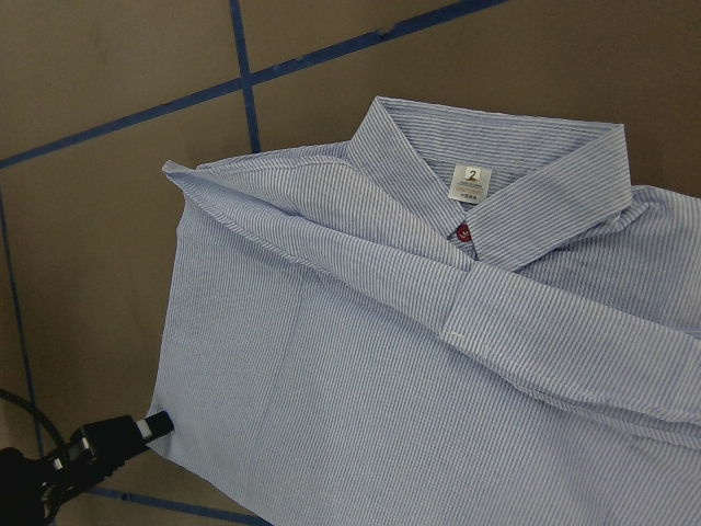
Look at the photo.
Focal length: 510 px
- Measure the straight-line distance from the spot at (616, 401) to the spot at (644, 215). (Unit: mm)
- 110 millimeters
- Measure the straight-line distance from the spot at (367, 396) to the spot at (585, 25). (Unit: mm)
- 286 millimeters
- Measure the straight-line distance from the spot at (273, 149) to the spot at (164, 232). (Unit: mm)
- 149 millimeters
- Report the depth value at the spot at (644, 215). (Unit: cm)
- It's 29.9 centimeters away.
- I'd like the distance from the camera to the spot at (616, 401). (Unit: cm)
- Somewhere near 28.9 centimeters.
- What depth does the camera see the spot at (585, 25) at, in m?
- Roughly 0.308 meters from the viewpoint.
